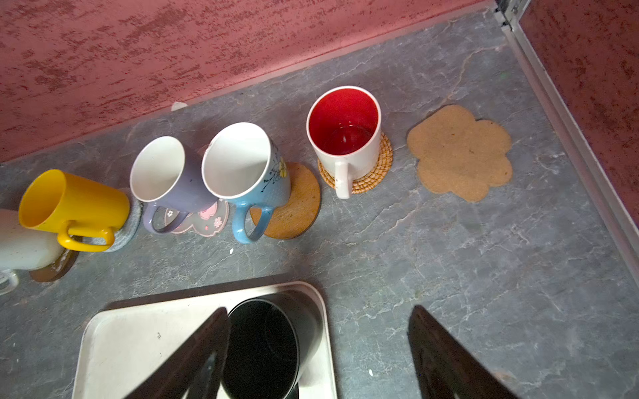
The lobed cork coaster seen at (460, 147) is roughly 12 cm across.
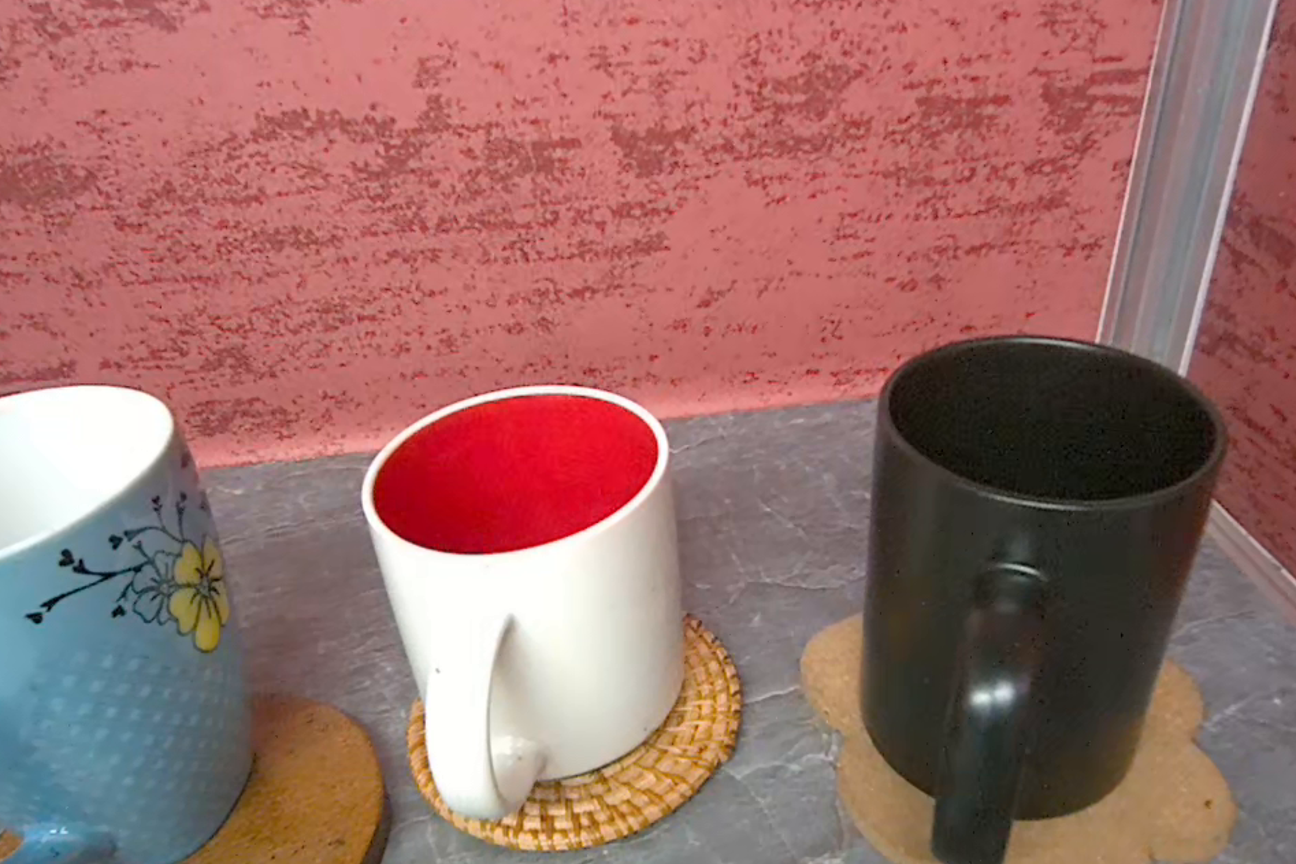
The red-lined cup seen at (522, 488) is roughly 8 cm across.
